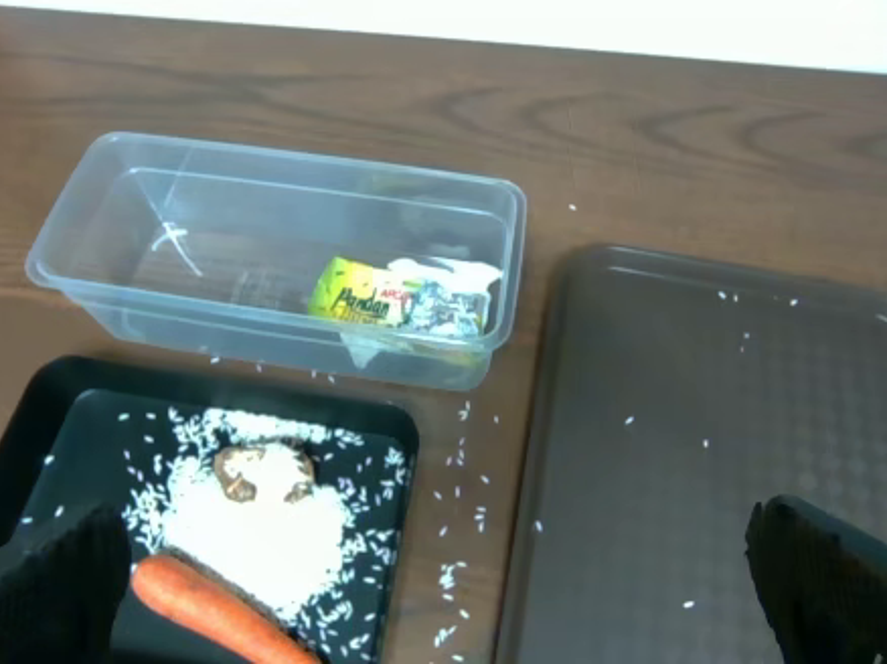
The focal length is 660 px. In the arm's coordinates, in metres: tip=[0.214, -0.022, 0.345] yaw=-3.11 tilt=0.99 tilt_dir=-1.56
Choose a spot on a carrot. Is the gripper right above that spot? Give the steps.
Carrot: pixel (183, 596)
Where the gripper would land: (422, 649)
Offset right in the picture ~ -0.144 m
Offset up in the picture ~ 0.026 m
Picture right, in the arm's axes = (cos(yaw), sin(yaw)) = (cos(-3.11), sin(-3.11)) = (-1.000, -0.032)
Picture up, in the arm's axes = (-sin(yaw), cos(yaw)) = (0.032, -1.000)
Move = offset right * picture right + offset up * picture up = -0.144 * (-1.000, -0.032) + 0.026 * (0.032, -1.000) = (0.145, -0.021) m
Goal = tip + move = (0.214, -0.022) + (0.145, -0.021) = (0.359, -0.043) m
Distance to move = sqrt(0.145**2 + (-0.021)**2) = 0.147 m
Lined up (within 0.02 m)? 0.147 >= 0.02, so no
